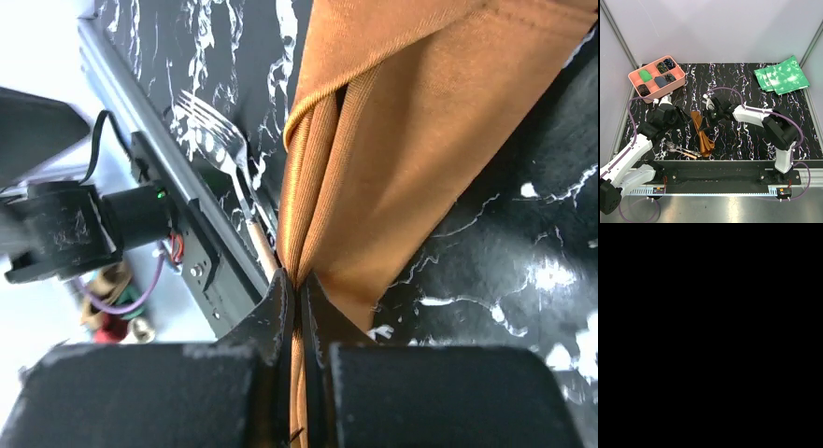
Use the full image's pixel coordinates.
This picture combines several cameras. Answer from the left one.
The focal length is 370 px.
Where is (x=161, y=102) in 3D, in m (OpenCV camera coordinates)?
(-0.141, -0.126, 0.365)

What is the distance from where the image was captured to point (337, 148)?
11.1 cm

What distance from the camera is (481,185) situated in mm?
152

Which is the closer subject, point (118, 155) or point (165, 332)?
point (118, 155)

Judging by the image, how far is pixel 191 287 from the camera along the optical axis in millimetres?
438

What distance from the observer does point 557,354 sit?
3.2cm

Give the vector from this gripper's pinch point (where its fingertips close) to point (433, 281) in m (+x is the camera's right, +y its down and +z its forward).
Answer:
(0.067, 0.008, 0.035)

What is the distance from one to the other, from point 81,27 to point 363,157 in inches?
21.46

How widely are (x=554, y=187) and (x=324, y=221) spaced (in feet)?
0.285

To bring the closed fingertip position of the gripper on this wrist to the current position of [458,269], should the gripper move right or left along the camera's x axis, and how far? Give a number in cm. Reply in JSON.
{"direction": "right", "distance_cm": 7.5}

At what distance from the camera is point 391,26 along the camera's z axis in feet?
0.297

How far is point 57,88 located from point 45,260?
1.227ft

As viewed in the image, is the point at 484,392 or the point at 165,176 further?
the point at 165,176

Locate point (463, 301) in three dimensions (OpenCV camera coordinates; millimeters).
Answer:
(77, 35, 174)

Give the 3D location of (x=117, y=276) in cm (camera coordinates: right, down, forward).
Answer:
(-33.6, 8.8, 65.8)

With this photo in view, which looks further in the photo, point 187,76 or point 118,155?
point 118,155

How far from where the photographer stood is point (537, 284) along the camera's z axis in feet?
0.480

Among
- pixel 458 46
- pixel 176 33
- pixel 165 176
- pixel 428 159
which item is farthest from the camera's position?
pixel 165 176

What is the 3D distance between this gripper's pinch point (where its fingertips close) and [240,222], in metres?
0.176

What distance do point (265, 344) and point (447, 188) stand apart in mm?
96

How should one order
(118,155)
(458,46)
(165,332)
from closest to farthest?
(458,46) < (118,155) < (165,332)

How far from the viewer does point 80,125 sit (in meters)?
0.127

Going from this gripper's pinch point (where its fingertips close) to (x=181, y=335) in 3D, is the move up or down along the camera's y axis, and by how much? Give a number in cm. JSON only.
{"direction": "down", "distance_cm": 14.3}

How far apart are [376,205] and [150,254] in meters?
0.484

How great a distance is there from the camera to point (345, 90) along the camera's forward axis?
104 mm

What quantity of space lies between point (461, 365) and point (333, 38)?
8.8 centimetres

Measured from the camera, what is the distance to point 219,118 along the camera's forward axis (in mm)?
291
